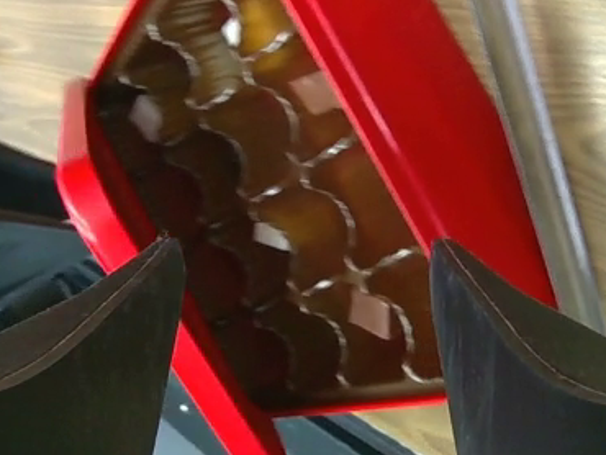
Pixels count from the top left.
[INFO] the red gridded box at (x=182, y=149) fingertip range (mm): 166
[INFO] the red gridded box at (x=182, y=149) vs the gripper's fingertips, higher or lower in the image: higher
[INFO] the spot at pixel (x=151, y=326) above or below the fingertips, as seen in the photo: below
